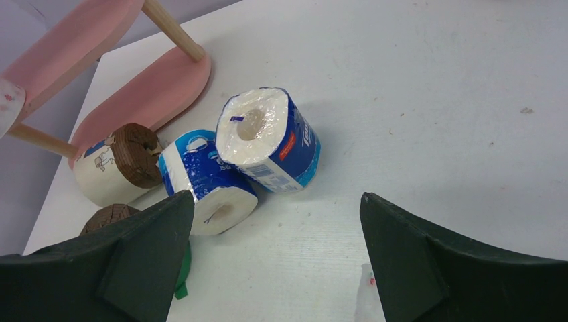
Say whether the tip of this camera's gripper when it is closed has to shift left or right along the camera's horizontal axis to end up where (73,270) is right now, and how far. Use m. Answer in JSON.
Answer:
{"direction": "left", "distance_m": 0.043}

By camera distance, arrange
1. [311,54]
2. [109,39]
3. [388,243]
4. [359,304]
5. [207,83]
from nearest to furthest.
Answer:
[388,243] < [359,304] < [109,39] < [311,54] < [207,83]

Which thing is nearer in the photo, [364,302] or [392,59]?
[364,302]

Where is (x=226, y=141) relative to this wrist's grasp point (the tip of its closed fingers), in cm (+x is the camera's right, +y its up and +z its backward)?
(-6.3, 4.1, -19.9)

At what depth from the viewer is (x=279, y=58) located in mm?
527

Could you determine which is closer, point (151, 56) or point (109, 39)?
point (109, 39)

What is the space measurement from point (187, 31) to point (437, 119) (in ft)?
1.96

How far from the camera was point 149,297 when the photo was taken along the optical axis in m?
0.10

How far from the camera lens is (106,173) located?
1.501 feet

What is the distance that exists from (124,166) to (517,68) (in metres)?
0.55

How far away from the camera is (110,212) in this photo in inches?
15.20

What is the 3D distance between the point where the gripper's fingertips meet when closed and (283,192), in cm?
26.8

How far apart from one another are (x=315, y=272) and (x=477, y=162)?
8.91 inches

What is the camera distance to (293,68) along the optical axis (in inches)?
19.77

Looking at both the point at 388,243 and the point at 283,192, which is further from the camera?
the point at 283,192

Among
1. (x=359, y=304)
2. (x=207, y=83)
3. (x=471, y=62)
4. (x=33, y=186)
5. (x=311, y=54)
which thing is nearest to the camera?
(x=359, y=304)

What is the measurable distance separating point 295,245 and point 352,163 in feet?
0.43

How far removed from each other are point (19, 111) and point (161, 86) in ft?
0.77

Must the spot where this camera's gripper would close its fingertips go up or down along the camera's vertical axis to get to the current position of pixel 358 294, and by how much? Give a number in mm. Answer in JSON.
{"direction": "down", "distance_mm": 119}

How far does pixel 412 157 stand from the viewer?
358mm

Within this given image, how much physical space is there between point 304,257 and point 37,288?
0.34 m

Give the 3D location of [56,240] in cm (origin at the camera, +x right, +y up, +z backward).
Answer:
(-46.8, -16.6, -59.7)

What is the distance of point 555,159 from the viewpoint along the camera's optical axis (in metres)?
0.29

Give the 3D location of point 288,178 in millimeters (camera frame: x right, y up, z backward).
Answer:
(8, -22, -363)

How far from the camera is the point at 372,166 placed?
37.5 cm

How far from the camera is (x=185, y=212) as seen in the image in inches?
5.34

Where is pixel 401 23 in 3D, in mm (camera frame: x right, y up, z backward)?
(184, 210, -443)
